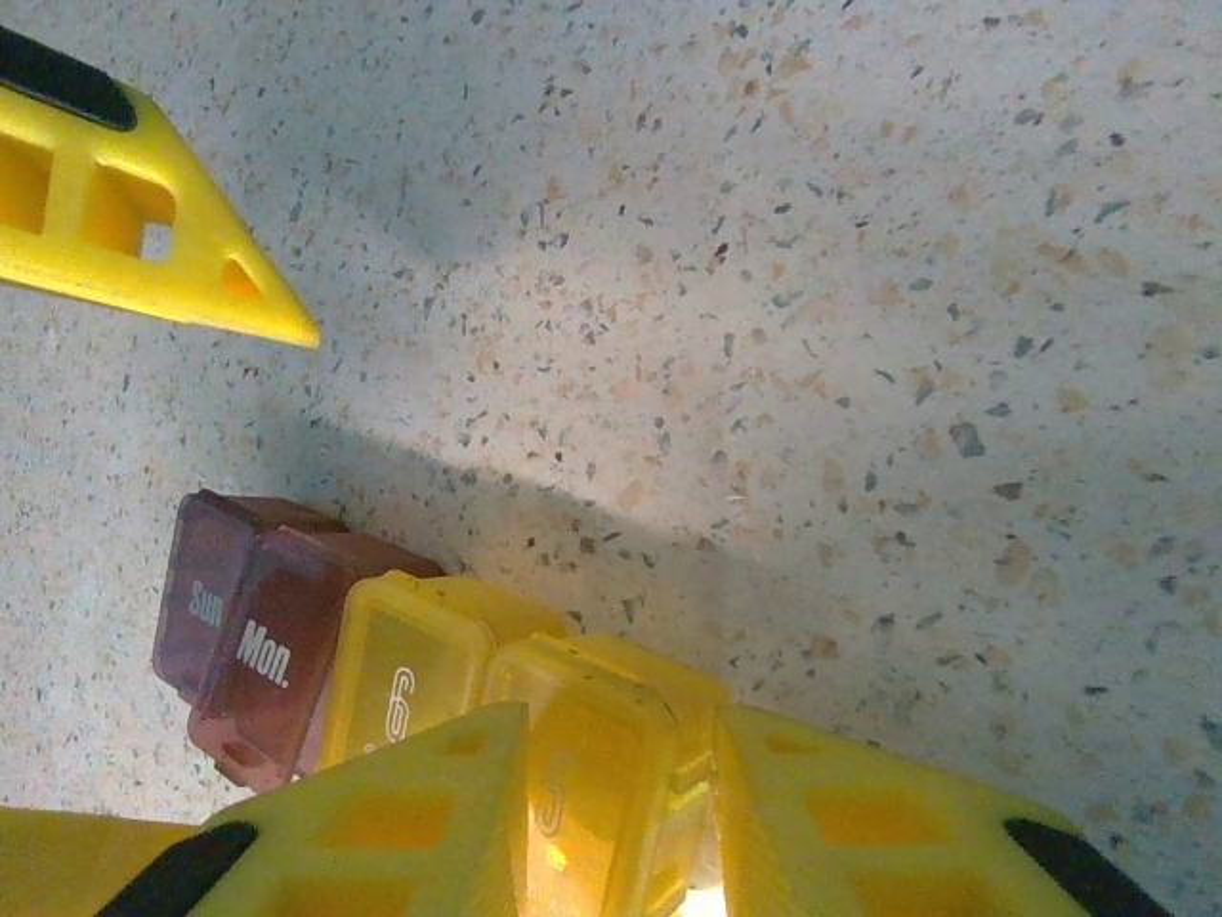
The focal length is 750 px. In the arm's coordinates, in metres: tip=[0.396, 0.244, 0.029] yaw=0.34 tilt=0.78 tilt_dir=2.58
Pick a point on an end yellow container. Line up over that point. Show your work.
End yellow container: pixel (602, 734)
Spot straight below the gripper: (624, 744)
Gap right in the picture ~ 0.000 m
Gap up in the picture ~ 0.003 m
Picture right, in the arm's axes = (cos(yaw), sin(yaw)) = (cos(0.34), sin(0.34)) = (0.943, 0.333)
Picture up, in the arm's axes = (-sin(yaw), cos(yaw)) = (-0.333, 0.943)
Move = gap right * picture right + gap up * picture up = 0.000 * (0.943, 0.333) + 0.003 * (-0.333, 0.943) = (-0.001, 0.003) m
Goal = tip + move = (0.396, 0.244) + (-0.001, 0.003) = (0.395, 0.247) m
Length of the move = sqrt((-0.001)**2 + 0.003**2) = 0.003 m
Lined up to begin with (within 0.02 m)? 0.003 < 0.02, so yes
